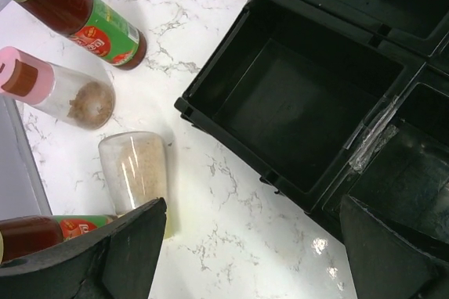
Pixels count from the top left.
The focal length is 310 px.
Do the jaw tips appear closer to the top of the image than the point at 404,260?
Yes.
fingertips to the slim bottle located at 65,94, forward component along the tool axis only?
The slim bottle located at 65,94 is 18.2 centimeters ahead.
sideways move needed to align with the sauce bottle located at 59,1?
Probably 17.1 centimeters to the left.
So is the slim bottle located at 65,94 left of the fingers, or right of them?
Easy: left.
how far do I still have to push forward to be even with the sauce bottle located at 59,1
Approximately 20.4 centimeters.
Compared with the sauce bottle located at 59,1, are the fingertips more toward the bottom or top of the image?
The fingertips are closer to the bottom edge than the sauce bottle located at 59,1.
